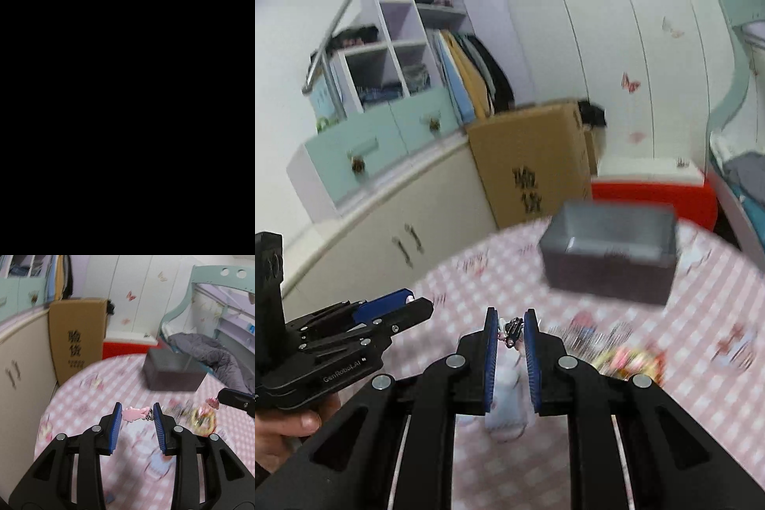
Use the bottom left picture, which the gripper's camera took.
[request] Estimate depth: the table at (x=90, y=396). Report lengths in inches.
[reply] Close to 9.4 in.
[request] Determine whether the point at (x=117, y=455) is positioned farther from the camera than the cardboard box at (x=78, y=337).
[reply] Nope
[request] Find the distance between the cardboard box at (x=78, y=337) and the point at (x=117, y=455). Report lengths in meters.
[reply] Roughly 0.884 m in a straight line.
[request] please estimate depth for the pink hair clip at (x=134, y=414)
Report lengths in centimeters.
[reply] 12.8 cm or so.
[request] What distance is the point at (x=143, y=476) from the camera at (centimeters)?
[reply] 13.7 cm from the camera.
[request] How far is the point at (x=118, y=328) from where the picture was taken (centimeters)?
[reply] Approximately 151.4 cm.
